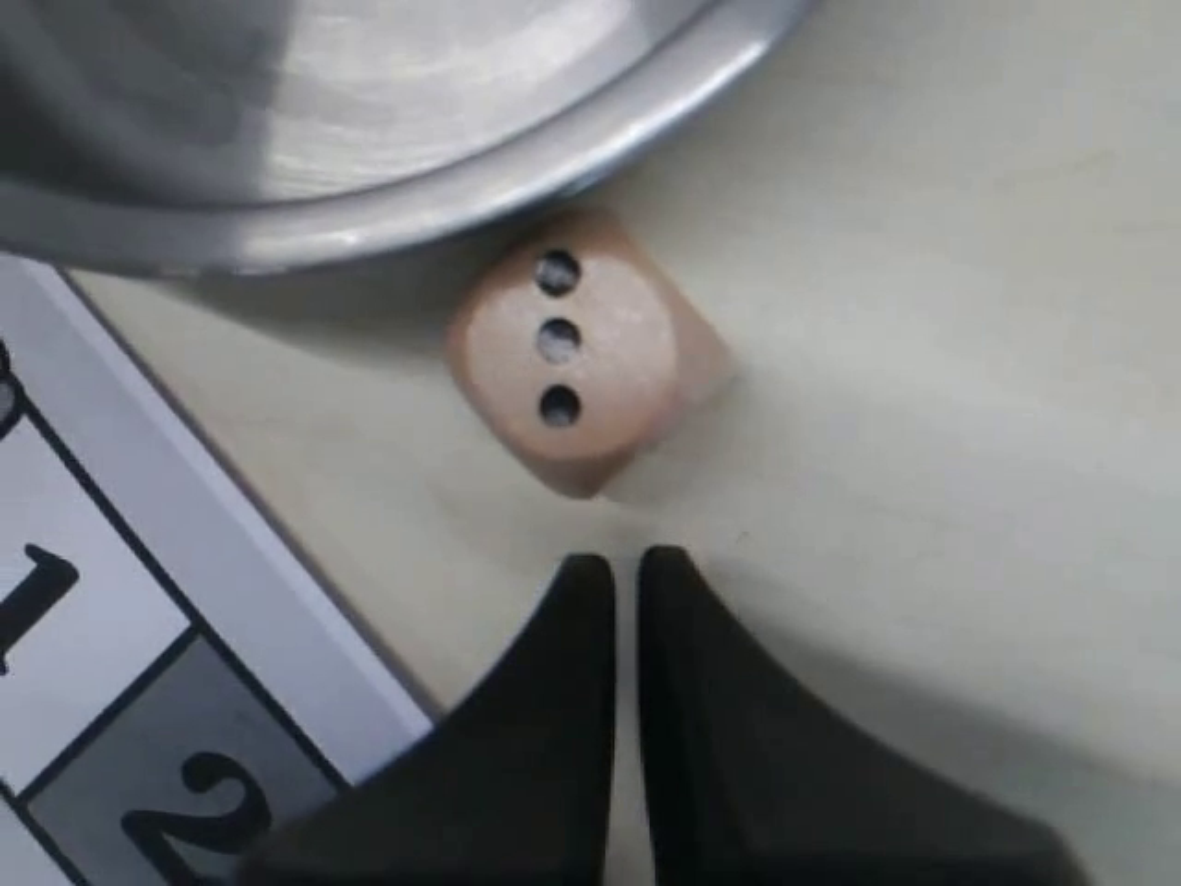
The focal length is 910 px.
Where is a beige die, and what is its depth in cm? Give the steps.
Pixel: (587, 370)
Endpoints: (500, 261), (656, 443)
Span in the image = √((656 - 500)² + (443 - 261)²) = 240 px
Actual span ≈ 2.9 cm
Depth = focal length × actual span / span in the image = 910 × 2.9 / 240 = 11.0 cm
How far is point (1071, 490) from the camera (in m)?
0.128
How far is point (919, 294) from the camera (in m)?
0.132
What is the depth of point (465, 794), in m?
0.063
